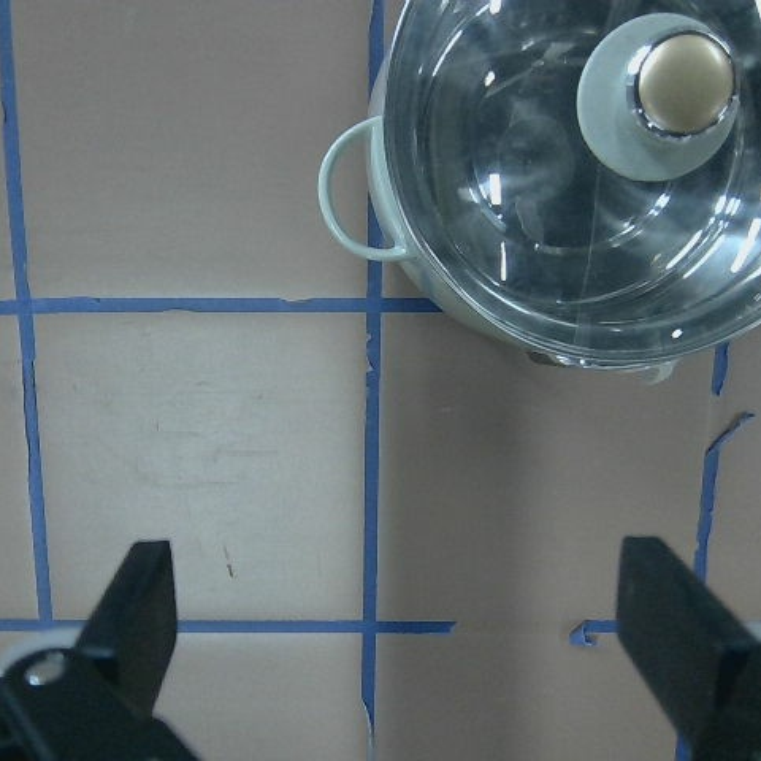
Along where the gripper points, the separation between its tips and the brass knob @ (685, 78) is 0.166 meters.
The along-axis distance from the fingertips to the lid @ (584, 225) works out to 0.305 meters.
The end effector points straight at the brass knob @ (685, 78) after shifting 0.121 meters right and 0.127 meters up.
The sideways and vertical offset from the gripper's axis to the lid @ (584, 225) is 0.126 meters right and 0.069 meters up.
